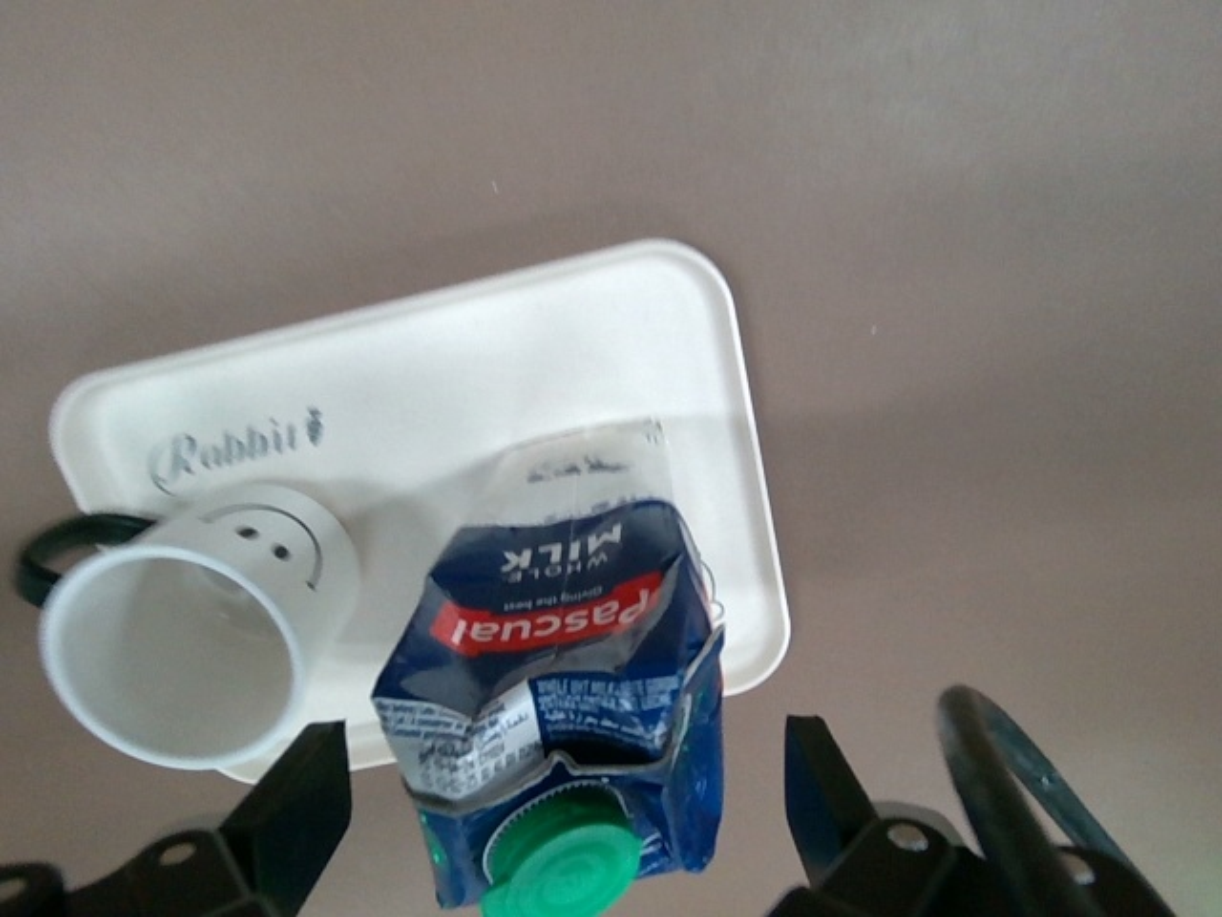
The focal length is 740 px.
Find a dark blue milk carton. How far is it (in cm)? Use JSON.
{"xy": [548, 686], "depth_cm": 15.5}
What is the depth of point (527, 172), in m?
0.302
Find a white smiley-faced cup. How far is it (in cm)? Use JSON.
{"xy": [188, 635], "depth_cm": 32.5}
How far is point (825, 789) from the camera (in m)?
0.119
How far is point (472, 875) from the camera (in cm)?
15.0
